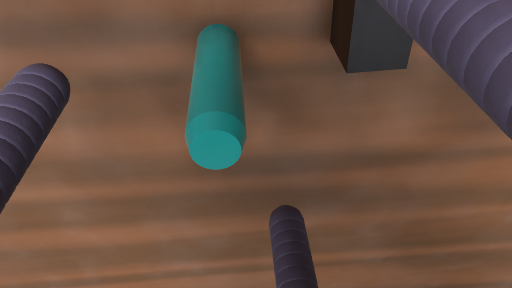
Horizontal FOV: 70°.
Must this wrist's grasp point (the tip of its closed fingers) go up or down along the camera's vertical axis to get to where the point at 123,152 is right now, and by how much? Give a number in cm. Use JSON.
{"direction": "down", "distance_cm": 2.1}

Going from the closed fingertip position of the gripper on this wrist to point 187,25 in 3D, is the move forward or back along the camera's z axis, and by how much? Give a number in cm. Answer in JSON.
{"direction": "forward", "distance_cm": 2.6}

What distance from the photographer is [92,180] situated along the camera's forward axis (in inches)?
8.75

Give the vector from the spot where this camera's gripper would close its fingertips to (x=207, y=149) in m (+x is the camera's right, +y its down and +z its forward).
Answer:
(-0.008, 0.017, -0.028)

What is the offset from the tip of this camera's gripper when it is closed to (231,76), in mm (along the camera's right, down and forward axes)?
(-2, -9, -8)

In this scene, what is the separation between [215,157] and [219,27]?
74 millimetres

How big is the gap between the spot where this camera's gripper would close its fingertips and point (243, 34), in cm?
4.6

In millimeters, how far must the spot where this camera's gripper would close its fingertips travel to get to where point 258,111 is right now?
59

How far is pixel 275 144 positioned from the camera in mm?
214

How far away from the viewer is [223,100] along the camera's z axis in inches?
4.63

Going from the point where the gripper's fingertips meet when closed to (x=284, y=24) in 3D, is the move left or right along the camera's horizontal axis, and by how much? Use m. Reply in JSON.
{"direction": "right", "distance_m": 0.020}

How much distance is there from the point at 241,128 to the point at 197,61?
0.148ft

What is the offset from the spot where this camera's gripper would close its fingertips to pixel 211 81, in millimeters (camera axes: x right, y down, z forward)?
(-9, -6, -14)

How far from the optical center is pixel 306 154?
220 mm

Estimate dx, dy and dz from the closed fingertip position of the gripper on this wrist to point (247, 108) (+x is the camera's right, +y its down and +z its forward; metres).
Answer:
(0.002, -0.003, 0.056)

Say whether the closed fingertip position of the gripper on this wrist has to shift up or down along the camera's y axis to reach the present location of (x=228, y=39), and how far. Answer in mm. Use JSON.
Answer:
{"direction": "up", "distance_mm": 29}

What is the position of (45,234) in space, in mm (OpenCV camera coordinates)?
(-145, 62, 251)

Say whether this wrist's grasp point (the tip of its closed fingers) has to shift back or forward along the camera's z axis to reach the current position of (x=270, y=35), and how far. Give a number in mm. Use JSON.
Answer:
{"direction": "forward", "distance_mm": 31}

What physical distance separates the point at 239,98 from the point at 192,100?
0.63 inches

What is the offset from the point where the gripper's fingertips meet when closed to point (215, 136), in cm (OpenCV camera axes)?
(-0.5, 1.4, -3.1)
